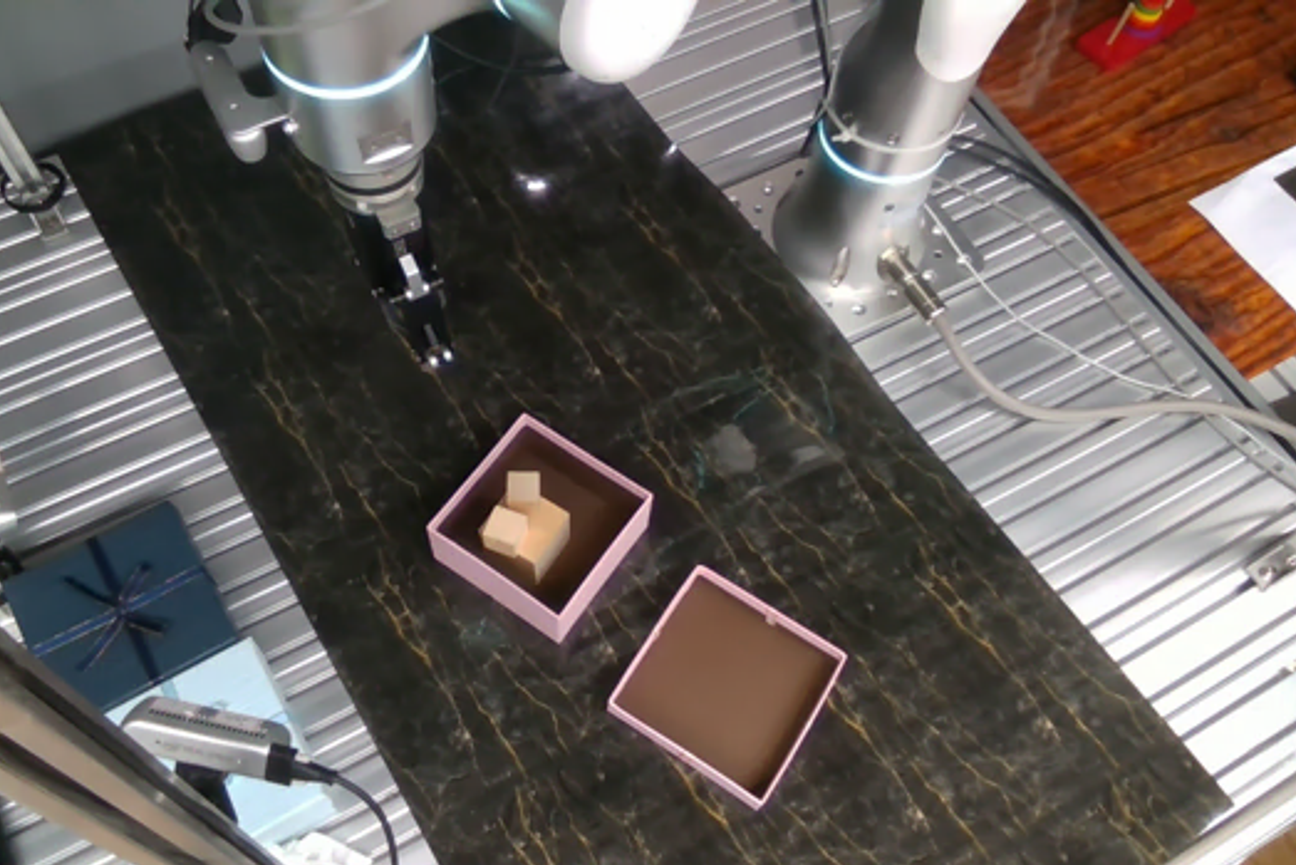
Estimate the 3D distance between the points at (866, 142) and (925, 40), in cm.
13.4
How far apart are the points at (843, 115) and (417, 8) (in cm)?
50.5
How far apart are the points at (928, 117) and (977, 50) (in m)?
0.07
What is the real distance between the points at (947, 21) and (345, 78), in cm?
49.4
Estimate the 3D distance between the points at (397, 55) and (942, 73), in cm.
50.8
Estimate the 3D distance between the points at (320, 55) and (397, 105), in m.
0.06
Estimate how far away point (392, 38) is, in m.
0.66
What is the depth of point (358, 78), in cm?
67.1
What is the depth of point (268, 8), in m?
0.63
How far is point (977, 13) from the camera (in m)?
0.90
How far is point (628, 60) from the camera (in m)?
0.65
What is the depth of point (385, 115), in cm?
70.5
